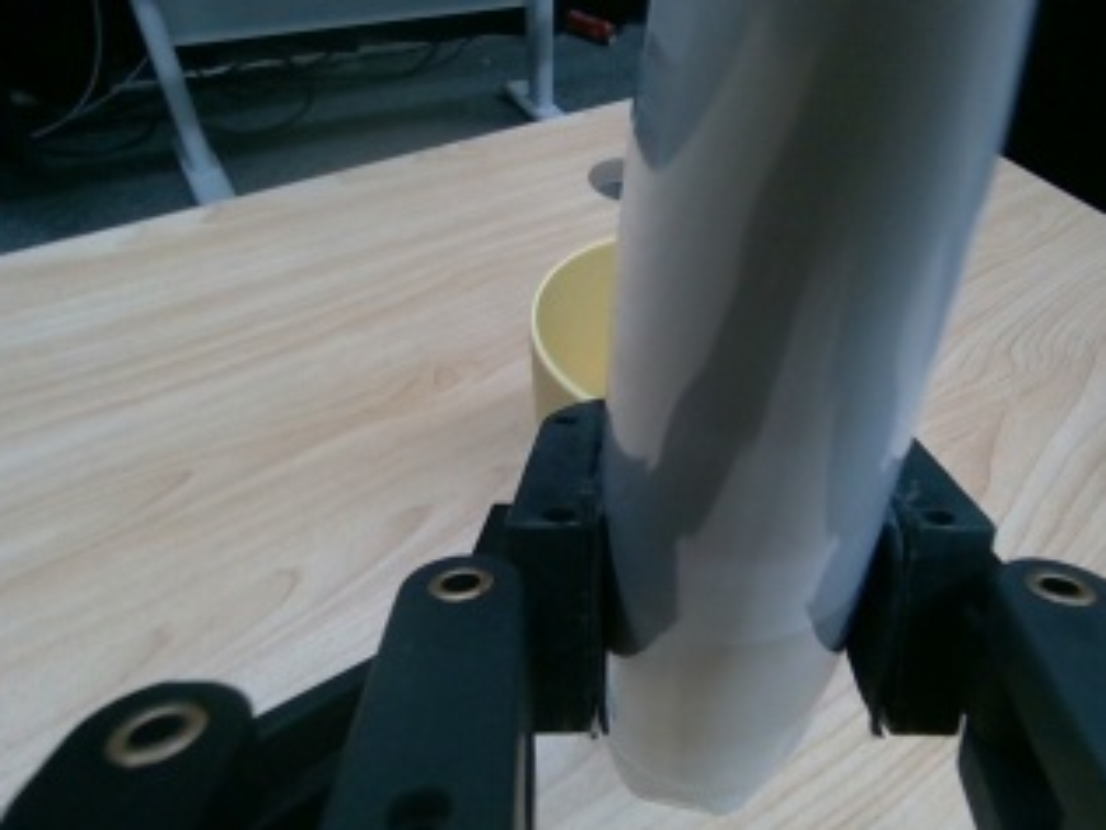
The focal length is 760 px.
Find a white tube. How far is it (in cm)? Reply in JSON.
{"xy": [824, 106], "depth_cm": 4.9}
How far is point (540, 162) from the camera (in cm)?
45.9
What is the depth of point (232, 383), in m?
0.32
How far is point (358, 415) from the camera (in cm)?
31.4
